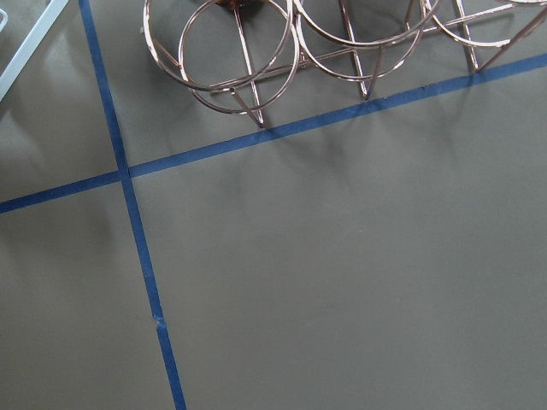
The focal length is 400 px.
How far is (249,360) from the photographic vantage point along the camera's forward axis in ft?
1.13

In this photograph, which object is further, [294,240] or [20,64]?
[20,64]

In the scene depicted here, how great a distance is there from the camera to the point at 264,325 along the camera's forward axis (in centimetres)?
34.2

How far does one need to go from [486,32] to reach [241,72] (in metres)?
0.20

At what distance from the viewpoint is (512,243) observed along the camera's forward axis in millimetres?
316

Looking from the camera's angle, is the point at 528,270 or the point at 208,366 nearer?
the point at 528,270

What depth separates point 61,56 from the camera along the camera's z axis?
1.189 feet

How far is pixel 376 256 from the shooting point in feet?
1.08

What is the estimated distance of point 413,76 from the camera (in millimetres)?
323

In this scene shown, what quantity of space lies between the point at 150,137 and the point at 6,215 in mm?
159

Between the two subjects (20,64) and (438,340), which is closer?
(438,340)

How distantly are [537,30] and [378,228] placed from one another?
7.84 inches

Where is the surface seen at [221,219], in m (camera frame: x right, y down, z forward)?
(-0.045, 0.010, 0.345)

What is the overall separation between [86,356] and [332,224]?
254mm

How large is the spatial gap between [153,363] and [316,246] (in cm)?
18.0

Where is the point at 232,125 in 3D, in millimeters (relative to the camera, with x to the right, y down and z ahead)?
(-35, -70, 343)

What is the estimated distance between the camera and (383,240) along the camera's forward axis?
12.92 inches

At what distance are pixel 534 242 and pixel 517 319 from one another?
63mm

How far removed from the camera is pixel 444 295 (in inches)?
12.71

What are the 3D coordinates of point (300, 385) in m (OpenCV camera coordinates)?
(0.023, 0.152, 0.338)

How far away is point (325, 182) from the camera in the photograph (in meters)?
0.33
